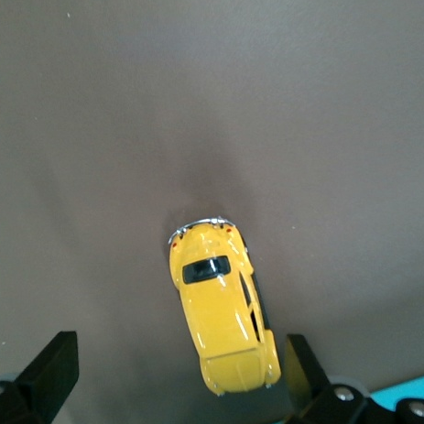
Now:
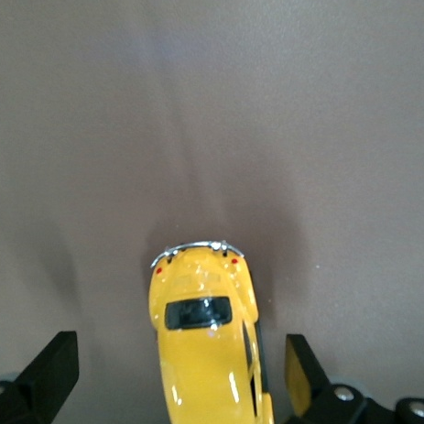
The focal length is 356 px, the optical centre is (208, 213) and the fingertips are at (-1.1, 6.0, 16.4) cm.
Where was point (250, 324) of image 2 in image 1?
[246, 275]
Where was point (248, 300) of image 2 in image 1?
[243, 258]
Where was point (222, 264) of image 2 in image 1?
[219, 233]
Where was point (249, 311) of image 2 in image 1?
[244, 266]
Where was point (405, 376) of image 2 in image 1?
[373, 305]
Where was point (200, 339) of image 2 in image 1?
[210, 288]
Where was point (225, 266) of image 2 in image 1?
[222, 235]
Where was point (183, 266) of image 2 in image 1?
[192, 239]
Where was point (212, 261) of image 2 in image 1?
[212, 232]
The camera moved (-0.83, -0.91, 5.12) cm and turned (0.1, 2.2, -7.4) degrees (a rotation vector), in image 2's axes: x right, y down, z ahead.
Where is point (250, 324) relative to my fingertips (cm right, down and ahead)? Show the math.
Same point in image 1: (246, 275)
Lens distortion: small
Corrected for the turn = (246, 275) rotated by (-0.1, -2.2, 7.4) degrees = (224, 279)
Parallax in y = 279 - 324 = -45 px
Pixels from centre = 279 - 213 = 66 px
Depth = (focal length · move down - pixels from centre · move ahead) / parallax = (356 · (-0.91) - 66 · 5.12) / (-45) = (-323.96 - 337.92) / (-45) = -661.88 / (-45) = 14.7 cm
Right of the camera = (x - centre x) · depth / focal length = (250 - 208) · 14.7 / 356 = 1.7 cm
Down from the camera = (y - centre y) · depth / focal length = (324 - 213) · 14.7 / 356 = 4.6 cm
From the fingertips = (right, down, depth) - fingertips = (1.7, 4.6, 14.7) - (-1.1, 6.0, 16.4) = (2.8, -1.4, -1.7) cm
Would the fingertips close on that exact spot? maybe
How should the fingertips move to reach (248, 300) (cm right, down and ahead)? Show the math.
Same point in image 1: (243, 258)
Lens distortion: small
Corrected for the turn = (243, 258) rotated by (-0.1, -2.2, 7.4) degrees = (223, 262)
Parallax in y = 262 - 300 = -38 px
Pixels from centre = 262 - 213 = 49 px
Depth = (focal length · move down - pixels from centre · move ahead) / parallax = (356 · (-0.91) - 49 · 5.12) / (-38) = (-323.96 - 250.88) / (-38) = -574.84 / (-38) = 15.1 cm
Right of the camera = (x - centre x) · depth / focal length = (248 - 208) · 15.1 / 356 = 1.7 cm
Down from the camera = (y - centre y) · depth / focal length = (300 - 213) · 15.1 / 356 = 3.7 cm
From the fingertips = (right, down, depth) - fingertips = (1.7, 3.7, 15.1) - (-1.1, 6.0, 16.4) = (2.8, -2.3, -1.3) cm
Would the fingertips close on that exact spot? no
